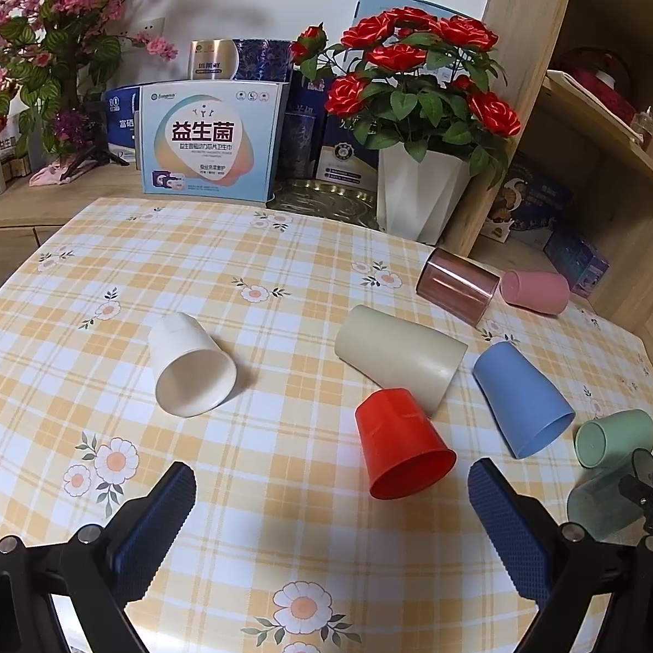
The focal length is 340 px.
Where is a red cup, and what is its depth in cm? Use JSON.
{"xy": [407, 455], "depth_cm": 20.4}
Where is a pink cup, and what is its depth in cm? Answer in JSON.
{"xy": [541, 291], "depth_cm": 43.5}
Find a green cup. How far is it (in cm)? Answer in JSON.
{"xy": [605, 440], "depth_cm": 26.0}
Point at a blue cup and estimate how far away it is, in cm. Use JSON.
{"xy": [531, 413], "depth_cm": 25.2}
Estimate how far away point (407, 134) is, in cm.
37.4
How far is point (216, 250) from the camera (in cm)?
40.3
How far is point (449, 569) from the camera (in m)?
0.210
